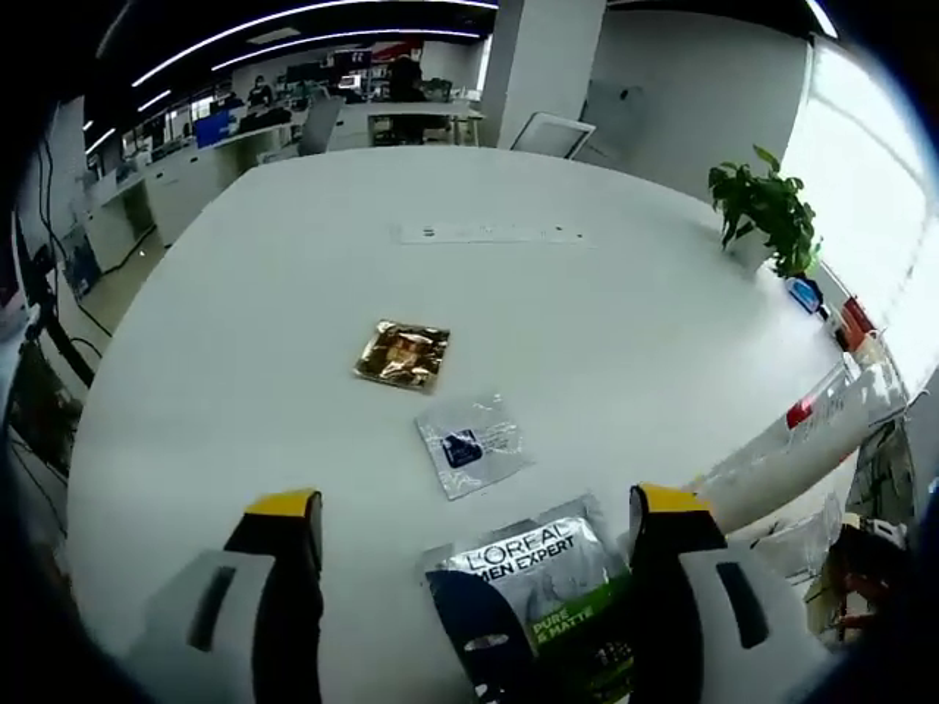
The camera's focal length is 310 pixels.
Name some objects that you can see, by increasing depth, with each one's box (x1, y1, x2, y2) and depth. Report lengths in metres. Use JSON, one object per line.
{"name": "clear plastic bag", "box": [415, 395, 531, 500], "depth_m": 0.204}
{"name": "gold foil sachet", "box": [354, 320, 450, 392], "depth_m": 0.246}
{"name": "white plastic strip", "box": [398, 223, 590, 245], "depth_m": 0.382}
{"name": "white chair", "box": [511, 113, 596, 160], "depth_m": 0.897}
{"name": "white chair", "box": [298, 97, 345, 155], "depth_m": 1.285}

